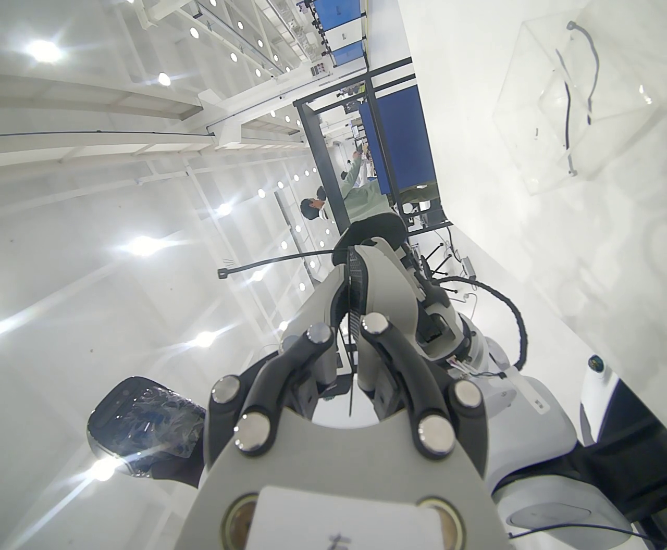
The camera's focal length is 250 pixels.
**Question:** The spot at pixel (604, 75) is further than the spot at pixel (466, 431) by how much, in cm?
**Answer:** 8cm

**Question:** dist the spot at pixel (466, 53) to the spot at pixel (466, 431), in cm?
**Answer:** 44cm

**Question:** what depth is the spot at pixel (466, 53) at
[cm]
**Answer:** 32cm

